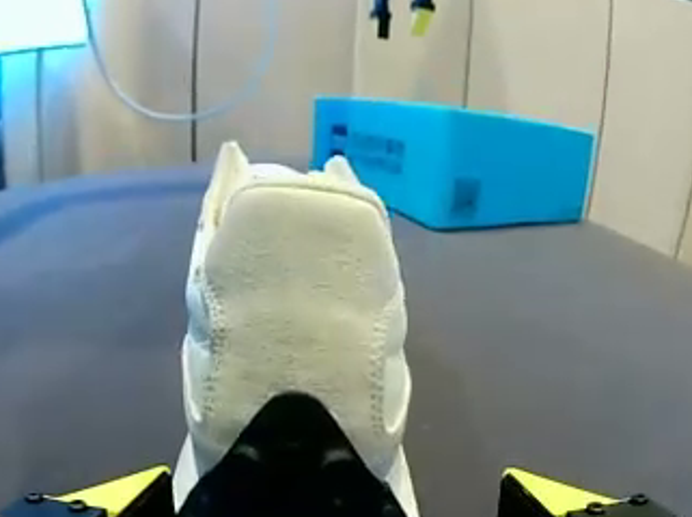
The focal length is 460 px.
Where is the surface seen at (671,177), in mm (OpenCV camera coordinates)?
(1815, -511, 2053)

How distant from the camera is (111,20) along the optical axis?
1.560 meters

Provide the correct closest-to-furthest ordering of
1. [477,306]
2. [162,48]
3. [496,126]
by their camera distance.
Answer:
[477,306] → [496,126] → [162,48]

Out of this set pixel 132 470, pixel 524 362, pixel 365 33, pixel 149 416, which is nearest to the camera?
pixel 132 470

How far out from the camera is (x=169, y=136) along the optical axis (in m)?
1.798

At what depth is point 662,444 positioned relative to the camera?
18.6 centimetres

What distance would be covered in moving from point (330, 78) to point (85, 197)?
4.746ft

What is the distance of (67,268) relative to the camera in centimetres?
36.4

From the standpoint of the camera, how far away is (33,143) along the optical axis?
1619 millimetres

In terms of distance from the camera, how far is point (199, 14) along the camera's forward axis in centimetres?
165.3

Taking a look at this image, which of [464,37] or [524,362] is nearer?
[524,362]

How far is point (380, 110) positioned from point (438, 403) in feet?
1.485

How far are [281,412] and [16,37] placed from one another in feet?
6.502

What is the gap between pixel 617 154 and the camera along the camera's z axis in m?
2.224

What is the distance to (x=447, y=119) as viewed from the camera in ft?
1.552

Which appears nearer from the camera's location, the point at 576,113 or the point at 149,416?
the point at 149,416

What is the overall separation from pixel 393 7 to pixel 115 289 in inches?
77.38

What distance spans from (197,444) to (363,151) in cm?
56.7

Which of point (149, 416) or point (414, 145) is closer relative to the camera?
point (149, 416)

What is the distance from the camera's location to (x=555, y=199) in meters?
0.597

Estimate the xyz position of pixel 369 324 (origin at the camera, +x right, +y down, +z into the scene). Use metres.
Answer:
(0.006, 0.015, 0.104)

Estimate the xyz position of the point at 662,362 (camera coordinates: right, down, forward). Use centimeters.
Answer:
(23.0, 6.8, 26.5)

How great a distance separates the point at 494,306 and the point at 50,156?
200.2 centimetres
